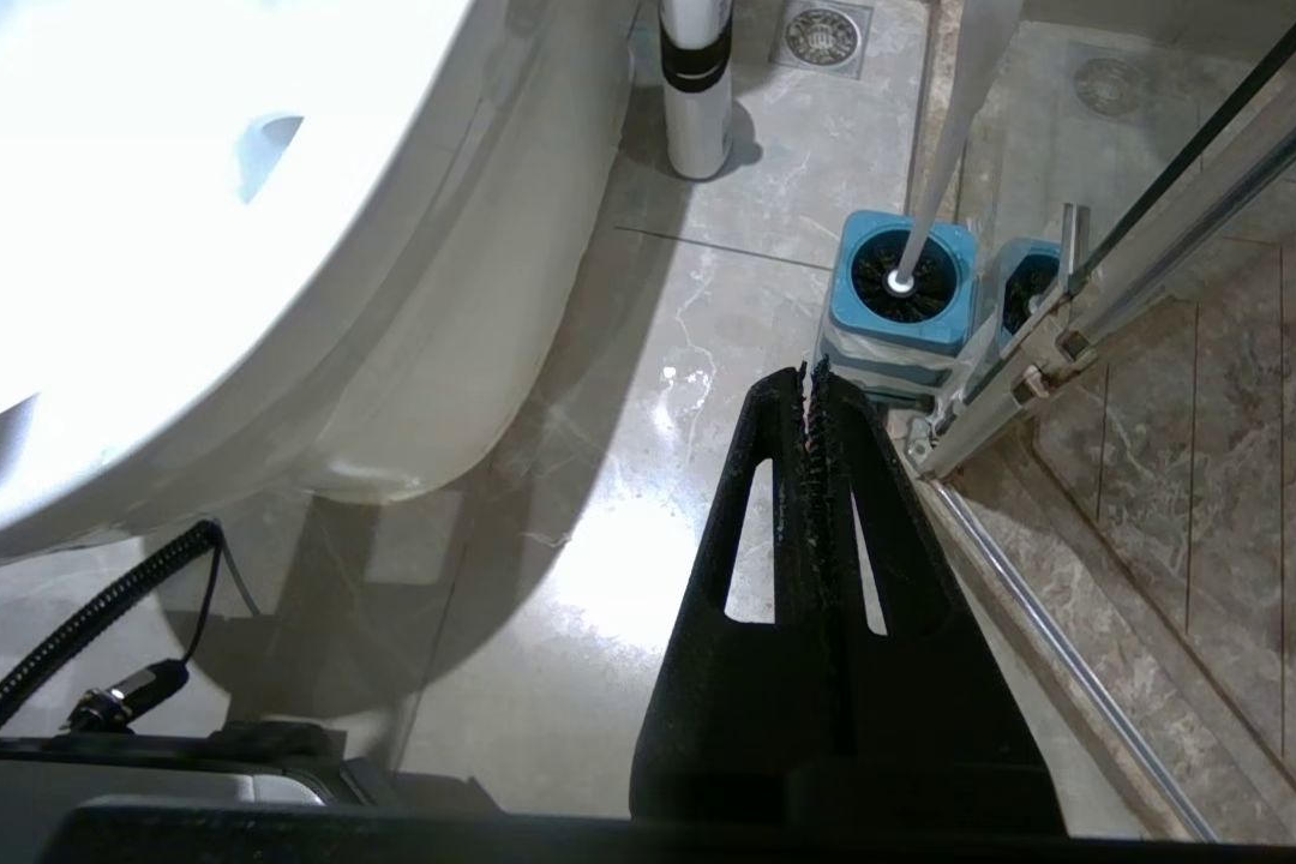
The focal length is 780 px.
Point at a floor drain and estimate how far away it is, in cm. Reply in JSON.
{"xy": [820, 34], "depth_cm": 85.8}
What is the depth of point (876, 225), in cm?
58.2
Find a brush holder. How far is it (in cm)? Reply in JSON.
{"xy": [904, 282], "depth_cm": 57.1}
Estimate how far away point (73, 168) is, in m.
0.470
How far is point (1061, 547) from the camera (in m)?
0.639
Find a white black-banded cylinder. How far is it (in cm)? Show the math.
Location: (696, 83)
Endpoints: (664, 90), (731, 90)
Apparent size = 731 − 664 = 67 px
Real size ≈ 5.9 cm
Distance = focal length × real size ÷ apparent size = 780 × 5.9 ÷ 67 = 68.7 cm
